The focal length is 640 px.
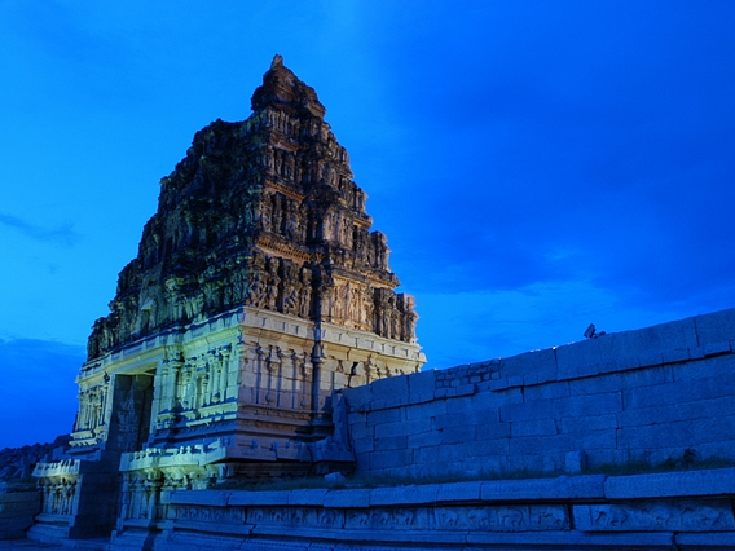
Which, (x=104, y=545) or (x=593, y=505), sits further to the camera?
(x=104, y=545)

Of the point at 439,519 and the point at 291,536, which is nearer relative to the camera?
the point at 439,519

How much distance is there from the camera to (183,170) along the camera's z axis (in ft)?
94.0

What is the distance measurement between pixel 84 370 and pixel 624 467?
26.5 metres

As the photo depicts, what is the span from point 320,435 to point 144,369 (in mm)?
8616

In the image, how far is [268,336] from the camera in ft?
66.0

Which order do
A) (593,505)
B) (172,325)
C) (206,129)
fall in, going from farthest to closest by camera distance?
(206,129) > (172,325) > (593,505)

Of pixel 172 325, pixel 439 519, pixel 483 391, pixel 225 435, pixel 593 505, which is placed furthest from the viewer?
pixel 172 325

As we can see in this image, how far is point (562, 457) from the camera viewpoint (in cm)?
1292

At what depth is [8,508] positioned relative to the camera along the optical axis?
26445mm

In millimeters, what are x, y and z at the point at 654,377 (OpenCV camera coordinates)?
(5376, 1906, 11782)

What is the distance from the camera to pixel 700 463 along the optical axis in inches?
373

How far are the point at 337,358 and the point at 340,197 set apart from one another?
22.7ft

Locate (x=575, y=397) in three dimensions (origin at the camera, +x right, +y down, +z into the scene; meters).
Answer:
(4.29, 2.53, 13.02)

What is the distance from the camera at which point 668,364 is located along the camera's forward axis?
38.0ft

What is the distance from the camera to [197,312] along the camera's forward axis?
72.7ft

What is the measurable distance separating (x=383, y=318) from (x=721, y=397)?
14.2 m

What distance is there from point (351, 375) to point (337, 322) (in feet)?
6.20

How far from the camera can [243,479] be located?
57.8ft

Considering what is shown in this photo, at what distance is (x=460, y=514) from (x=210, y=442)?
36.2 feet

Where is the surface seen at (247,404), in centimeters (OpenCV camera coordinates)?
(-356, 382, 1900)

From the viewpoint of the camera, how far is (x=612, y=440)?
12.2 m
